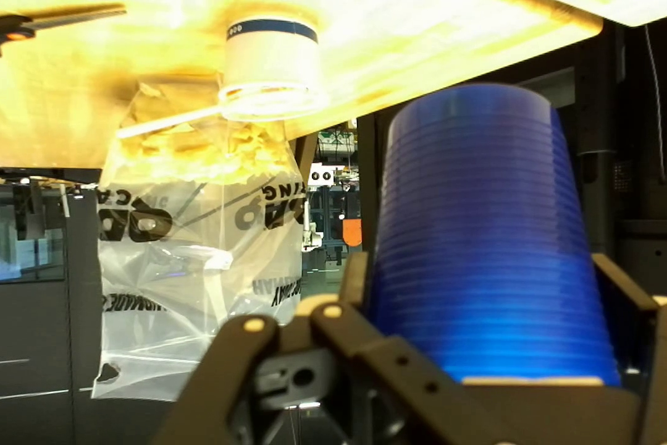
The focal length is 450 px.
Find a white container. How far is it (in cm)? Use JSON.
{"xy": [272, 90], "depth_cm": 37.2}
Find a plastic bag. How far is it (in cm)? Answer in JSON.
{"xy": [201, 237], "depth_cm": 54.1}
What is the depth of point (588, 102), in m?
0.71
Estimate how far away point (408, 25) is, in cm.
39.0
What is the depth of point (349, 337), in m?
0.11
